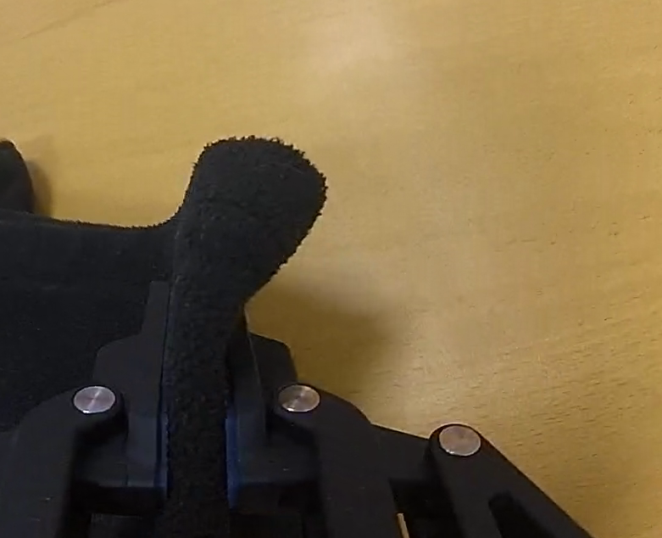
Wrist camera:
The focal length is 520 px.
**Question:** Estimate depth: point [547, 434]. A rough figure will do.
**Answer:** I'd estimate 12 cm.

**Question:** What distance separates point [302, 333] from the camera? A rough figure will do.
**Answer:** Maybe 15 cm.

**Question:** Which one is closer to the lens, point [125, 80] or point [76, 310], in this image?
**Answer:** Point [76, 310] is nearer.

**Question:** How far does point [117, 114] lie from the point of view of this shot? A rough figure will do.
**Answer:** I'd estimate 20 cm.

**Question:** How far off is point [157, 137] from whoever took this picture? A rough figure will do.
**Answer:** 19 cm, roughly.

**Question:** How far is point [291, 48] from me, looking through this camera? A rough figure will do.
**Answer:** Somewhere near 19 cm.

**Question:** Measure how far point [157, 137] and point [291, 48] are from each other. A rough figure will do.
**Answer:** My estimate is 6 cm.

